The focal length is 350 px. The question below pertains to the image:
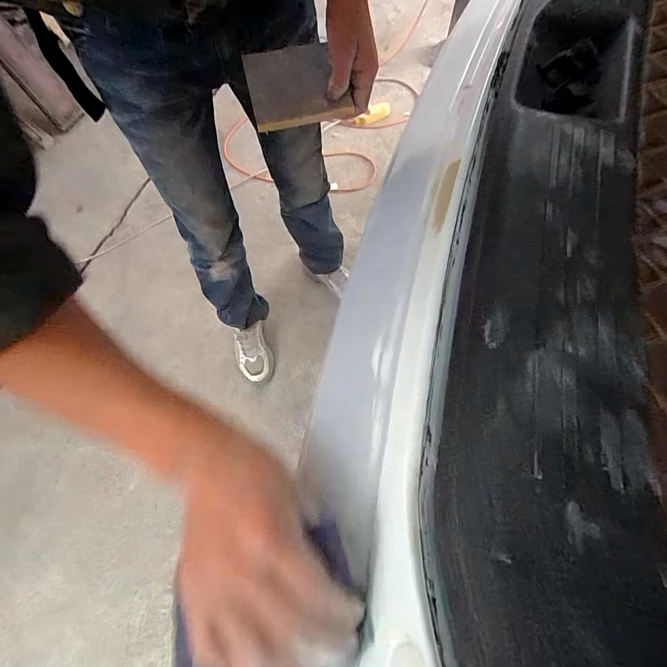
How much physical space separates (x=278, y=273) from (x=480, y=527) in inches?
44.61

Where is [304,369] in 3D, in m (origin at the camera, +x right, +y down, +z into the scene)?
(-0.091, 0.116, 1.116)

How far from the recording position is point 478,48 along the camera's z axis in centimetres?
41.2

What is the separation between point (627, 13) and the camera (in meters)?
0.341

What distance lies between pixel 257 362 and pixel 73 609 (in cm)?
76.0

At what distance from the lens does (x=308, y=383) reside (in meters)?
1.107

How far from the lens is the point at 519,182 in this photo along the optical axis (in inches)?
10.49

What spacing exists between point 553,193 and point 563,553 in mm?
232

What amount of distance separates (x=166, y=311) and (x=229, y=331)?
0.715 feet

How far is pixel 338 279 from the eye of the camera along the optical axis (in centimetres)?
111.8

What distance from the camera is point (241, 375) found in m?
1.113

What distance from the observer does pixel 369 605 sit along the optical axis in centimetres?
20.7

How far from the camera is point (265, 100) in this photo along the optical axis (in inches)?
16.41

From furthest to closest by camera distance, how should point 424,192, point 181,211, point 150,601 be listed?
point 150,601 → point 181,211 → point 424,192

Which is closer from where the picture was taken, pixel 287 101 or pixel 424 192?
pixel 424 192

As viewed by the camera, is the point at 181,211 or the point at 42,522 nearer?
the point at 181,211

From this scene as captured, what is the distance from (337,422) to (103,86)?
56.0 centimetres

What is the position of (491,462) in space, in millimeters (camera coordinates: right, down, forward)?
(85, 70, 189)

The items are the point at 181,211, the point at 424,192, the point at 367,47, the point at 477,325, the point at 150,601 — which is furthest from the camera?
the point at 150,601

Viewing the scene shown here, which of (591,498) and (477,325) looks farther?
(477,325)

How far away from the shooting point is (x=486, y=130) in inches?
12.33

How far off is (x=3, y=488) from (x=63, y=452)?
0.646 feet

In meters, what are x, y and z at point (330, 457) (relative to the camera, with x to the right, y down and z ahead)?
(-0.002, 0.093, 0.264)
